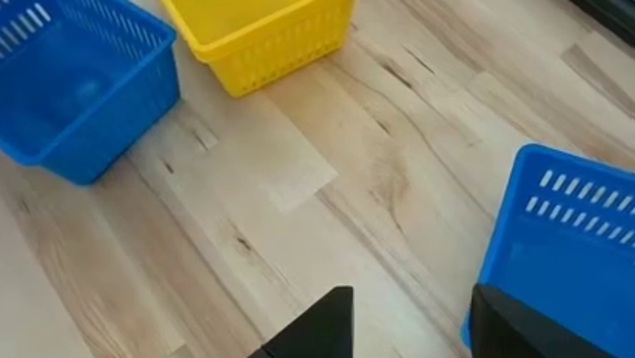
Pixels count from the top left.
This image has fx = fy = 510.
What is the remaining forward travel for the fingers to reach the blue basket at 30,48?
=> 29.6 cm.
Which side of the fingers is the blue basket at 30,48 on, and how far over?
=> 25.9 cm left.
